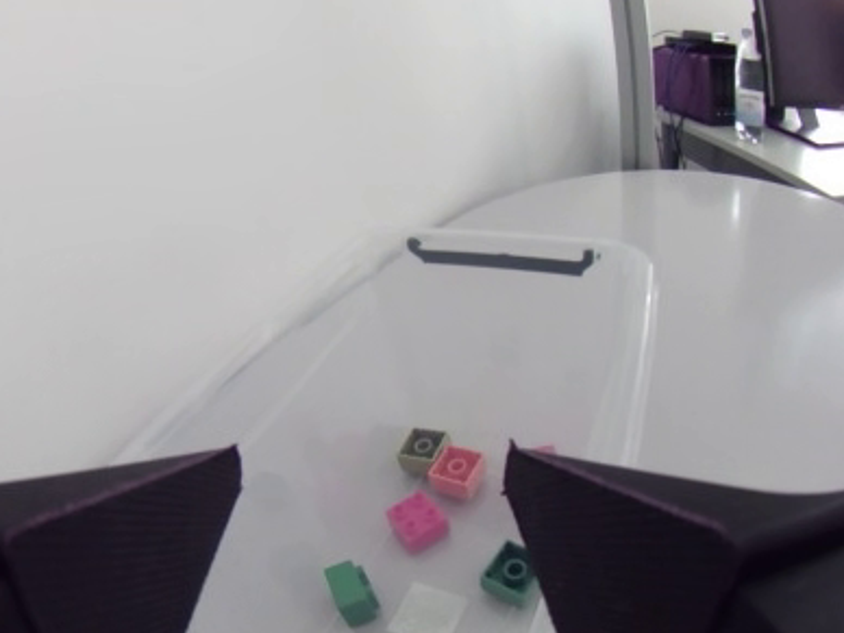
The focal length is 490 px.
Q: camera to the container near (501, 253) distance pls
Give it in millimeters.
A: I'd say 294 millimetres.
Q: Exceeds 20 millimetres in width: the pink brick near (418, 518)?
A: yes
